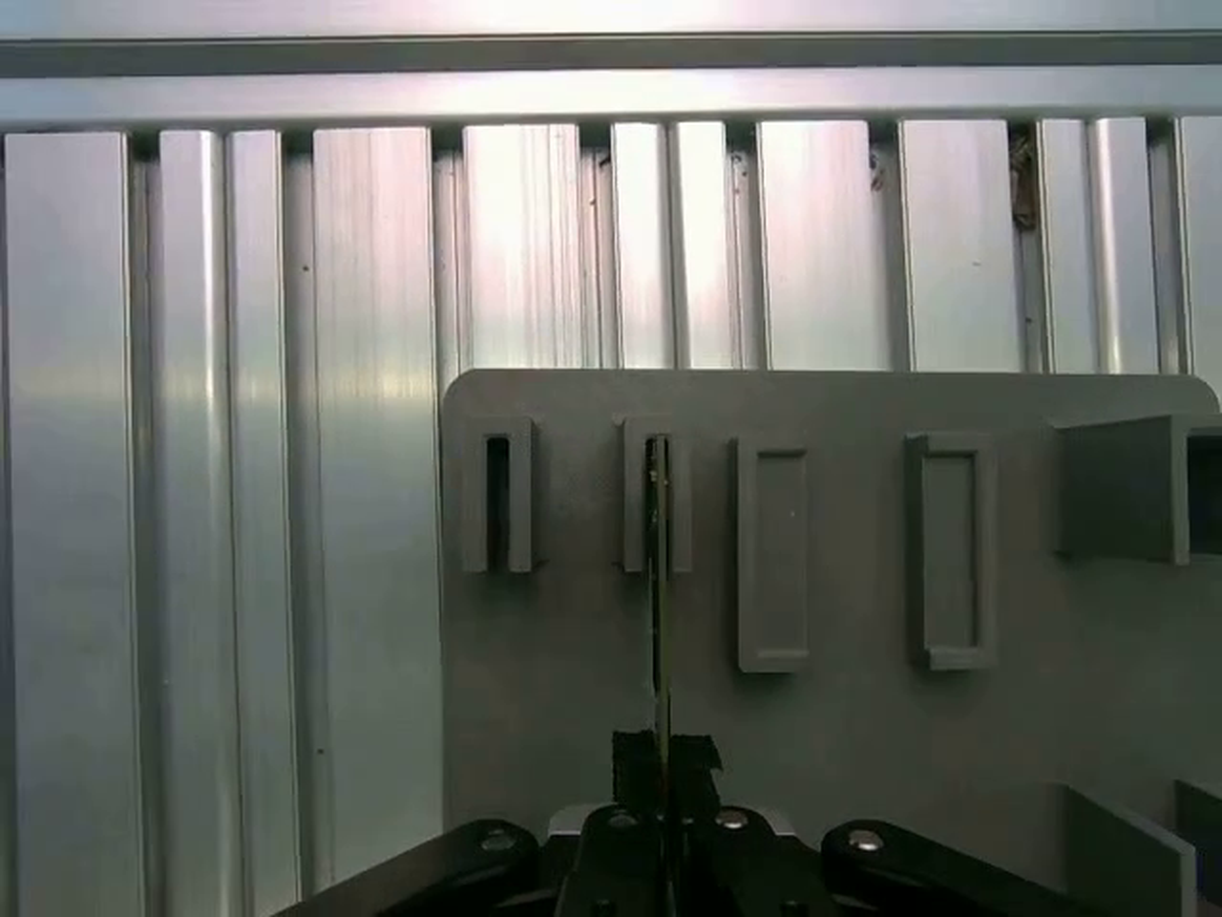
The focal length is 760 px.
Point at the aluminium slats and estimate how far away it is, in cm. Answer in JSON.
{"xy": [382, 383], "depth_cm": 20.0}
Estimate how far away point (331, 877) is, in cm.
19.6
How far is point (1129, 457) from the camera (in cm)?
17.3
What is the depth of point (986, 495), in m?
0.187
